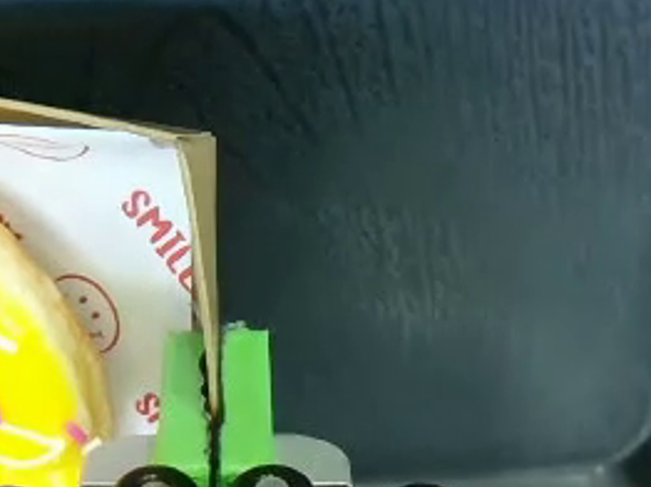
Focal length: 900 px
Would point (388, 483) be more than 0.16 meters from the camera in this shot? yes
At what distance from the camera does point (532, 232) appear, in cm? 22.5 centimeters
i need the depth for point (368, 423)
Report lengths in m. 0.247 meters
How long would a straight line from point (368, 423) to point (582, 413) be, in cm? 6.3 centimeters
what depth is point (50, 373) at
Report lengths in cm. 14.5 centimeters
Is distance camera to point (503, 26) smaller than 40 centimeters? yes
